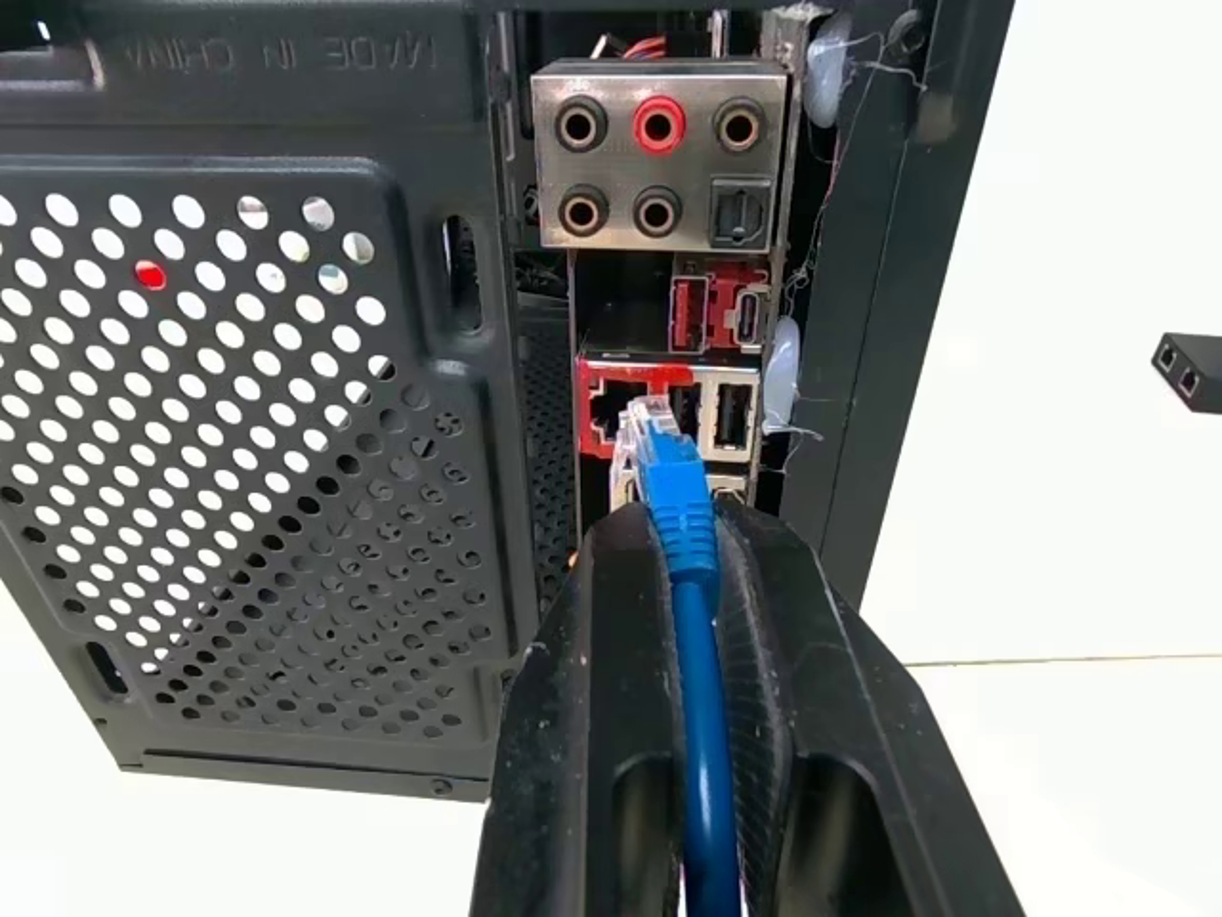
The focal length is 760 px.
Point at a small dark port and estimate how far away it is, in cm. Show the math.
Position in the image: (617, 392)
Edges: (595, 430), (628, 382)
Apparent span = √((628 − 595)² + (430 − 382)²) = 58 px
Real span ≈ 1.1 cm
Depth = focal length × real span / apparent span = 760 × 1.1 / 58 = 14.4 cm
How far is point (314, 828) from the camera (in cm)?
20.1
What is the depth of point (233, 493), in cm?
15.1
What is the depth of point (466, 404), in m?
0.135
